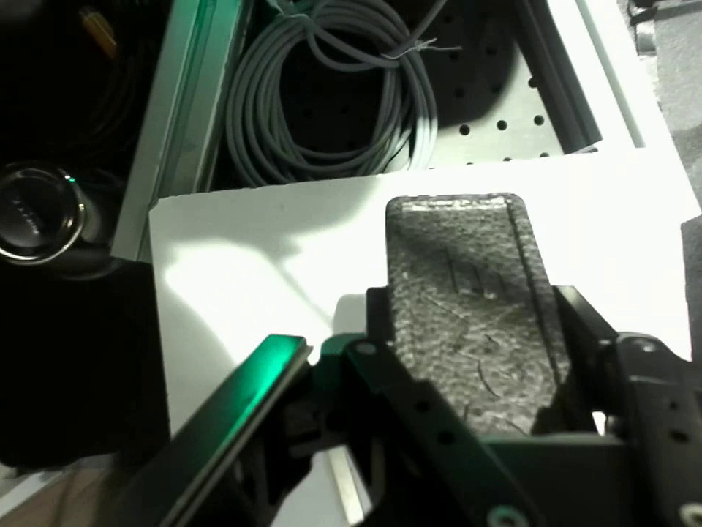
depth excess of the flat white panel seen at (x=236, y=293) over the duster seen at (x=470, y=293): 15.5 cm
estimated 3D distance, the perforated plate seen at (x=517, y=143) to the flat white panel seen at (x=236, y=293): 20.1 cm
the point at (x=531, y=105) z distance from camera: 34.3 cm
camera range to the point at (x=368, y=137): 35.9 cm
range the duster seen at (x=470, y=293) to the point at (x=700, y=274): 26.5 cm
